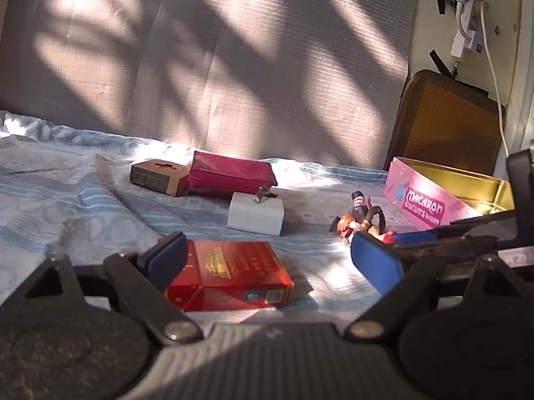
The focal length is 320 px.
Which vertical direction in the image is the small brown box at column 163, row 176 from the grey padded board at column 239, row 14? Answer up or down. Down.
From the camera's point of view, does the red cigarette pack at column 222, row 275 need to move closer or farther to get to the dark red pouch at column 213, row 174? Farther.
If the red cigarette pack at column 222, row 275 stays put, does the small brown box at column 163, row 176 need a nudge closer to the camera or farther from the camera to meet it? Closer.
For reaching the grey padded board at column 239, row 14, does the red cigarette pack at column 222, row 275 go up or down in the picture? Up.
